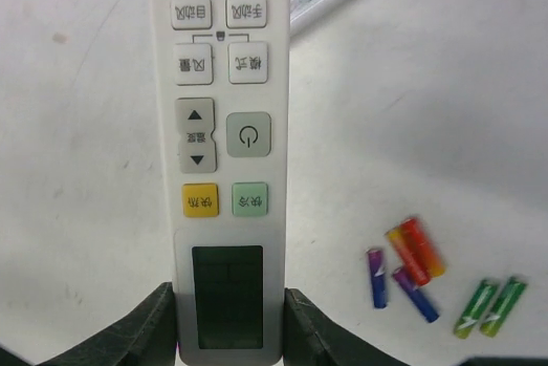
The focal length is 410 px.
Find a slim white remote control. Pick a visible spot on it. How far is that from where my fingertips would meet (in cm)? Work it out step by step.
Where the fingertips would meet: pixel (229, 295), depth ~ 14.9 cm
Slim white remote control: pixel (222, 42), depth ~ 10.2 cm
Ahead = object depth - fingertip depth = 10.2 - 14.9 = -4.7 cm
Right of the fingertips ~ -0.1 cm
Down from the fingertips ~ -6.8 cm
Straight-line distance = sqrt(ahead**2 + right**2 + down**2) = sqrt((-4.7)**2 + (-0.1)**2 + (-6.8)**2) = 8.3 cm
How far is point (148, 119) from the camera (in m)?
0.324
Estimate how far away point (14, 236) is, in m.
0.416
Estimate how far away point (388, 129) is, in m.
0.266
